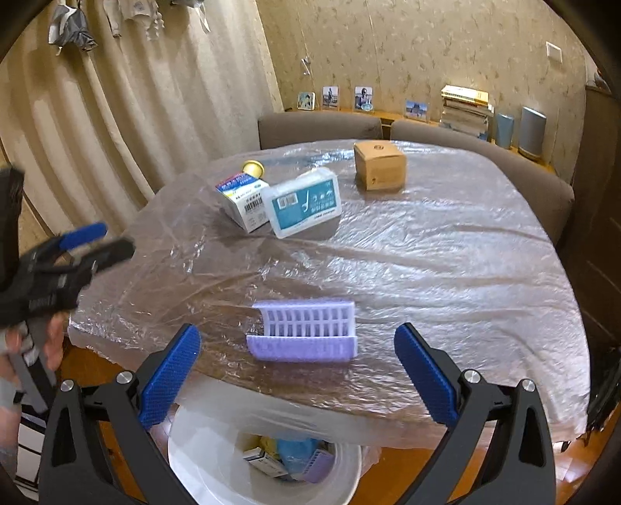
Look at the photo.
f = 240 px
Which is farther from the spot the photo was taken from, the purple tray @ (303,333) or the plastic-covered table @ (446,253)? The plastic-covered table is farther.
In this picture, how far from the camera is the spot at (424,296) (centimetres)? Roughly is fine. Its depth is about 18 cm.
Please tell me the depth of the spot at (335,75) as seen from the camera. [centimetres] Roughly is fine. The spot at (335,75) sits about 118 cm away.
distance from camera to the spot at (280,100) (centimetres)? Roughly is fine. The spot at (280,100) sits about 160 cm away.
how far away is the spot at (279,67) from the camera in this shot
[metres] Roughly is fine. Somewhere near 1.37 m.
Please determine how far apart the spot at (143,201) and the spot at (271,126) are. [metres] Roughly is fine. I'd say 0.98 m.
